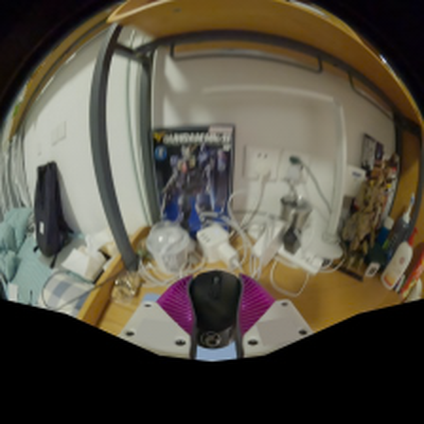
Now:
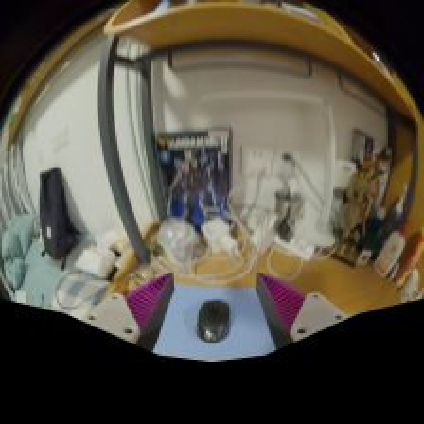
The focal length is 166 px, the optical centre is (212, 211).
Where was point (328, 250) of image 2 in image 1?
[335, 263]
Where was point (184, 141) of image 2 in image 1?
[182, 136]
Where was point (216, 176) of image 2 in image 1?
[216, 177]
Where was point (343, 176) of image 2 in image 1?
[353, 184]
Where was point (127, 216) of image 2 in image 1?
[114, 218]
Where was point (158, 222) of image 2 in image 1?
[150, 225]
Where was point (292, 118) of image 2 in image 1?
[301, 118]
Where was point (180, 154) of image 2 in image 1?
[177, 150]
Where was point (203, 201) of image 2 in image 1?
[200, 205]
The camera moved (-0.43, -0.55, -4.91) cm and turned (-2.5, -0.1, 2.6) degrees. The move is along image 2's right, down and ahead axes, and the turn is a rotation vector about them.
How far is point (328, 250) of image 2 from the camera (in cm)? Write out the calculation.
Match in image 1: (335, 263)
Lens distortion: too large to triangulate
Depth ≈ 39.5 cm
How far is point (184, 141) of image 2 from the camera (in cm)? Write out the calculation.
Match in image 1: (182, 136)
Lens distortion: too large to triangulate
Depth ≈ 37.2 cm
